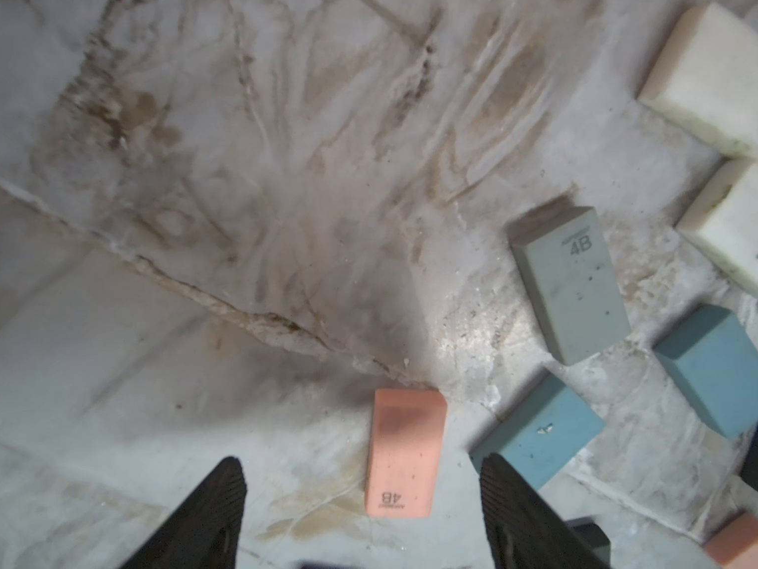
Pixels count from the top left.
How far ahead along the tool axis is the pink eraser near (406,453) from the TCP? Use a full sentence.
The fingertips would come level with the pink eraser near (406,453) after a forward move of 0.7 in.
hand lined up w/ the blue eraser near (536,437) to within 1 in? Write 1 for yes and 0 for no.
0
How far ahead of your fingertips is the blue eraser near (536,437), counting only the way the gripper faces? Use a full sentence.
The axial distance from the jaws to the blue eraser near (536,437) is 0.9 in.
